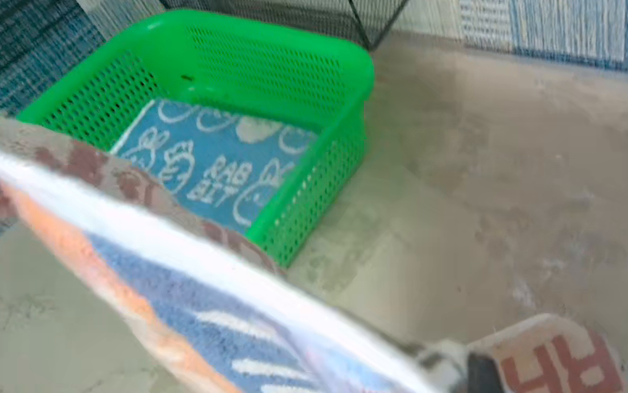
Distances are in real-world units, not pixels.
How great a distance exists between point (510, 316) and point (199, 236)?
34.4 centimetres

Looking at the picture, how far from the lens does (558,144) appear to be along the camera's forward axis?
0.484 meters

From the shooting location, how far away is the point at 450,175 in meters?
0.518

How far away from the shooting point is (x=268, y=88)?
26.17 inches

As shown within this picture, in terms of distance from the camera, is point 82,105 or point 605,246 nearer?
point 605,246

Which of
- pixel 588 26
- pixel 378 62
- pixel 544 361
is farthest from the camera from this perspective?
pixel 378 62

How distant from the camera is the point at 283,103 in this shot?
0.657 m

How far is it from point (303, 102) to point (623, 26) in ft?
1.186

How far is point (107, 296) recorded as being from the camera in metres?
0.191

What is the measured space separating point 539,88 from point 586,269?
20.2cm

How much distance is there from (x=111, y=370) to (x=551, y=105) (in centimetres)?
45.4

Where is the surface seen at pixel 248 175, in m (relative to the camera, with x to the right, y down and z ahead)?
(-0.057, -0.023, 0.570)

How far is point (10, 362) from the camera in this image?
0.608 metres

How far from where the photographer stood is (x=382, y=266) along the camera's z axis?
49.4cm

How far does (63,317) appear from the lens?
61.4cm

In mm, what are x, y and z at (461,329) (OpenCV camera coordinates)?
(117, 96, 431)

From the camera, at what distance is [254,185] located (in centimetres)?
56.0

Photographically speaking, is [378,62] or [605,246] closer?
[605,246]

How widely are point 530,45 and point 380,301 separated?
324 mm

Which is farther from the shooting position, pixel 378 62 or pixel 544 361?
pixel 378 62

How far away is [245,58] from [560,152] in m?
0.373

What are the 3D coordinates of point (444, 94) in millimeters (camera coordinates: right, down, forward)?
(143, -104, 583)

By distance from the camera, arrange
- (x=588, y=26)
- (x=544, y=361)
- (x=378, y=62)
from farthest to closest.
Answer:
(x=378, y=62) → (x=588, y=26) → (x=544, y=361)
